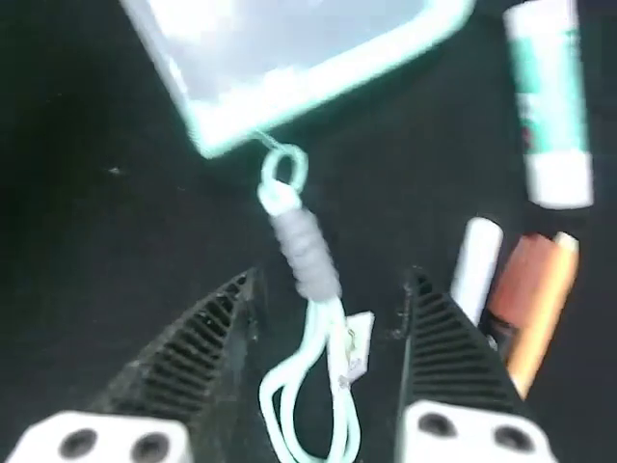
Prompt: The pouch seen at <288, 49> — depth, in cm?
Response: 16.1 cm.

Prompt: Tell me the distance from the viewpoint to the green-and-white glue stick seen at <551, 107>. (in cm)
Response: 16.8 cm.

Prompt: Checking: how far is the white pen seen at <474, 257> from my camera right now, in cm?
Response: 18.1 cm.

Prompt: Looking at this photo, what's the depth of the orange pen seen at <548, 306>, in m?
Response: 0.185 m.

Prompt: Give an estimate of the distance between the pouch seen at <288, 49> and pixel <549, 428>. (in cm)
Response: 20.3 cm.

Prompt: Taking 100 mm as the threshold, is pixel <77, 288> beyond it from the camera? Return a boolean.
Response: True

